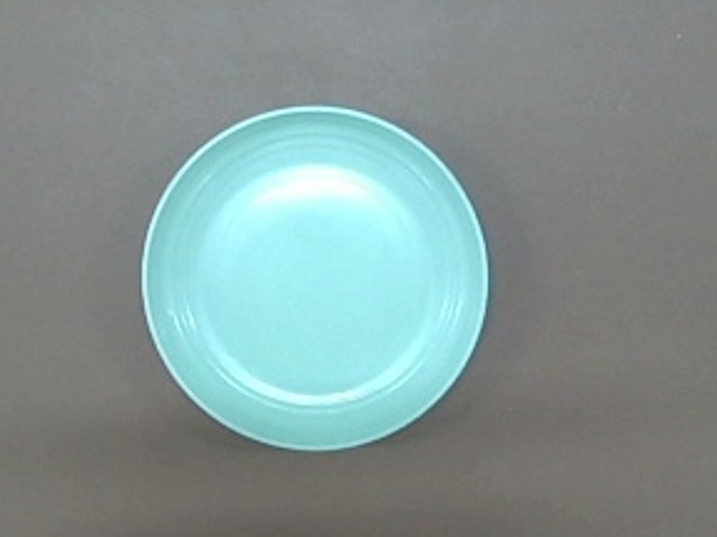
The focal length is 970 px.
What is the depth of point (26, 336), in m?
0.58
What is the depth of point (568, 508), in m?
0.60
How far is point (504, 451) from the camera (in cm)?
59.1
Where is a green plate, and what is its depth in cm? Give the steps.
Position in the image: (312, 247)
Endpoints: (143, 278), (486, 278)
Apparent span = 486 - 143 = 343 px
True span ≈ 19.6 cm
Distance = focal length × true span / apparent span = 970 × 19.6 / 343 = 55.4 cm
